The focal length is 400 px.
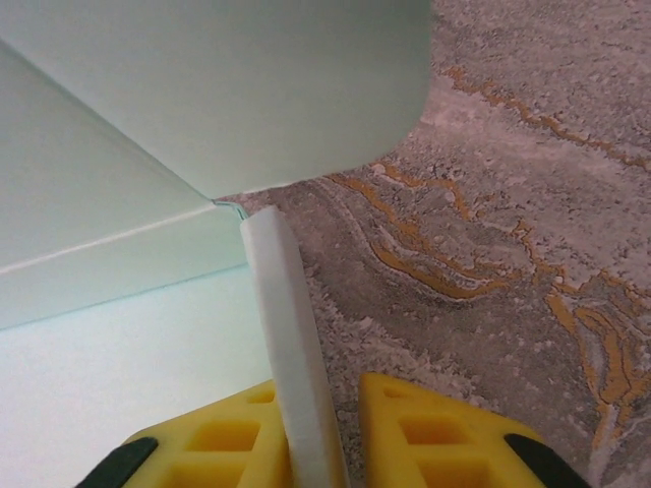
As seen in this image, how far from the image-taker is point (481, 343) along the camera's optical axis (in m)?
0.097

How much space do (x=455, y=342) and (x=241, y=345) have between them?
2.20 inches

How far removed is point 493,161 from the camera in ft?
0.340

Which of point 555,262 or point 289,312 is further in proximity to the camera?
point 555,262

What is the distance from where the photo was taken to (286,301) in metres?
0.064

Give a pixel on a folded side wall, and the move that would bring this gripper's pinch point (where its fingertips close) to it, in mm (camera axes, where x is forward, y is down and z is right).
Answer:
(280,295), offset (-29, -27, -9)

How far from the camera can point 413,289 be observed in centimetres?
10.3

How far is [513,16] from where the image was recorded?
10.8cm

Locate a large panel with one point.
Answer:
(183, 90)

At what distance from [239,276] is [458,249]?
0.060 m

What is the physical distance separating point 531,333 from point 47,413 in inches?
5.36

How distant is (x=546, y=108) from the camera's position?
0.103m

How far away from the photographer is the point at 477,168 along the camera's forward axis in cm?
10.4

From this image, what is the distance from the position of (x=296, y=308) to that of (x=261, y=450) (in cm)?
2.2

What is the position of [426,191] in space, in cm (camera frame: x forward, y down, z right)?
(10.6, -1.4, 2.7)

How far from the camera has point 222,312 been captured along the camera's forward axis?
111 millimetres

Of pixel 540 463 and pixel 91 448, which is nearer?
pixel 540 463

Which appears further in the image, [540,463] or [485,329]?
[485,329]

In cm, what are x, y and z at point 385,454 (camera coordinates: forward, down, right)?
(6.0, 3.2, 0.9)
